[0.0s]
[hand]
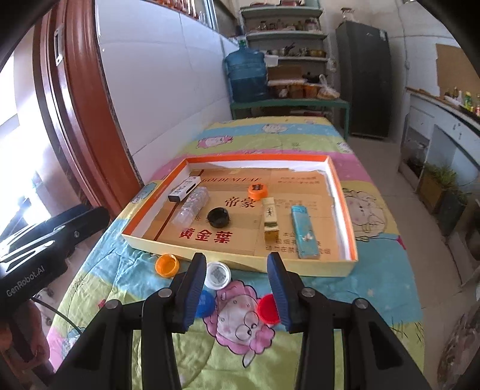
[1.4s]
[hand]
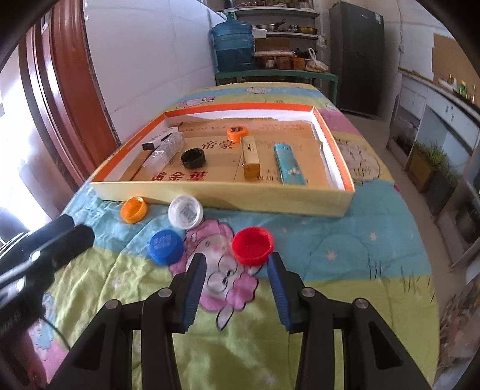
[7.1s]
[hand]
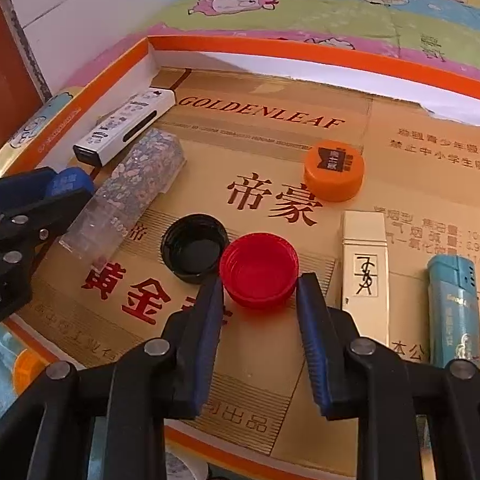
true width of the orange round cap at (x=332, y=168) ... 1 inch.
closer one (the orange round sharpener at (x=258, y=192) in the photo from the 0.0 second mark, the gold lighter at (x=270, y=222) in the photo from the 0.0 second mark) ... The gold lighter.
